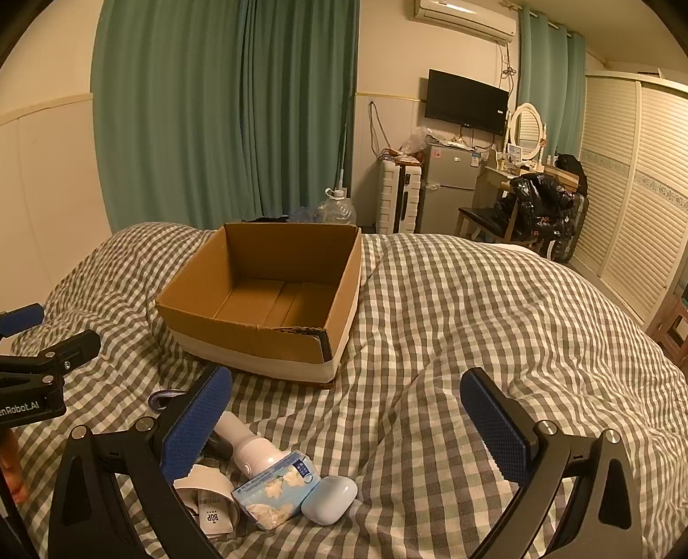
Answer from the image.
Operator: Checking: how far is the point at (309, 153) from my camera right now? Give it in metres. Digits only.
Robot: 1.576
Operator: I'd like to know which is nearer the camera: the point at (449, 72) or the point at (387, 316).
Robot: point at (387, 316)
Operator: how far past the point at (419, 459) is the point at (339, 395), depth-wise
Give it in metres. Digits only.
Robot: 0.100
Operator: Can you see whether the point at (314, 396) or the point at (469, 137) is farther from the camera?
Robot: point at (469, 137)
